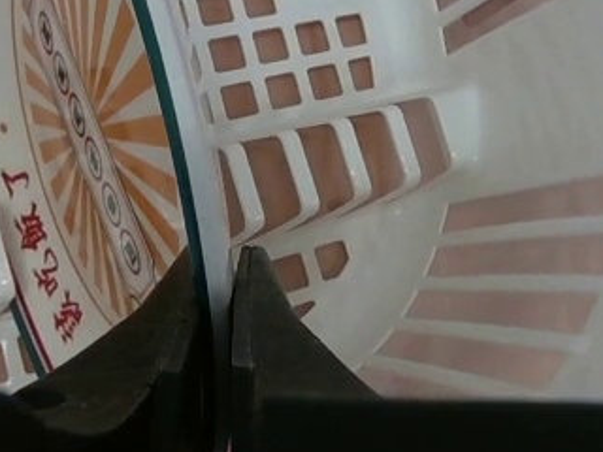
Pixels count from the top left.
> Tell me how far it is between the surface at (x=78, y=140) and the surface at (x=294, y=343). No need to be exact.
0.12 m.
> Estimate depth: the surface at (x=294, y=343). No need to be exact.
0.10 m.
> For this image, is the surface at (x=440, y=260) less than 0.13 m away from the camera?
No.
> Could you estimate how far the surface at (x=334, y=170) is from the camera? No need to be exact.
0.29 m.
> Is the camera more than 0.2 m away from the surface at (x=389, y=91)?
Yes.
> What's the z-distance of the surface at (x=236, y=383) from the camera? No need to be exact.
0.08 m.
